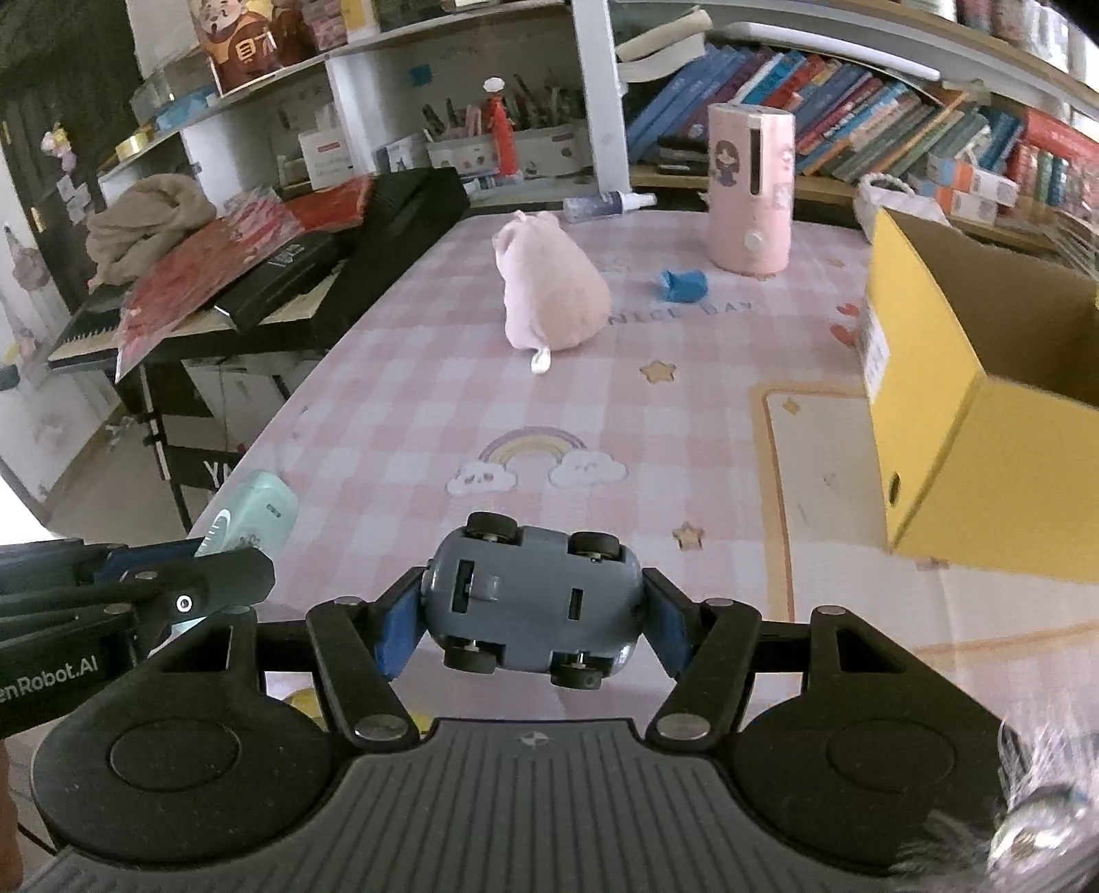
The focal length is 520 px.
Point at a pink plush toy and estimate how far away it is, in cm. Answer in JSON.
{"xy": [555, 292], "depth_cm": 33.8}
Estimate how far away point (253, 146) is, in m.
0.861
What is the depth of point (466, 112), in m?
0.722
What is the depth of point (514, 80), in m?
0.686
